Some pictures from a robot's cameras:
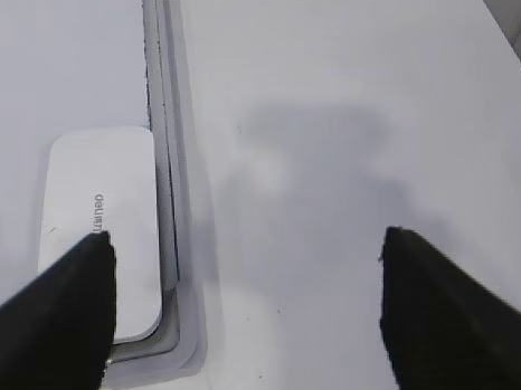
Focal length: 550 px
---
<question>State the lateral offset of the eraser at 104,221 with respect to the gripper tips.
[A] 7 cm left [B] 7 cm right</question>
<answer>[A]</answer>
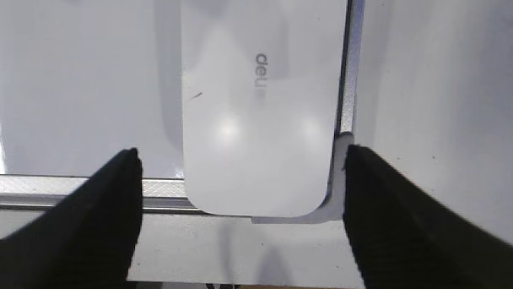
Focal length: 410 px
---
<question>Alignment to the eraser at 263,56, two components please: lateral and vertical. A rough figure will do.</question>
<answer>1 cm right and 2 cm up</answer>
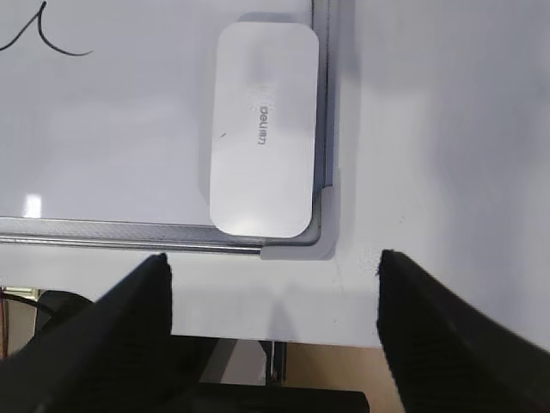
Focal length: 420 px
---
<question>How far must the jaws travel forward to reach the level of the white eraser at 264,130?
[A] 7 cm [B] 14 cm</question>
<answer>[B]</answer>
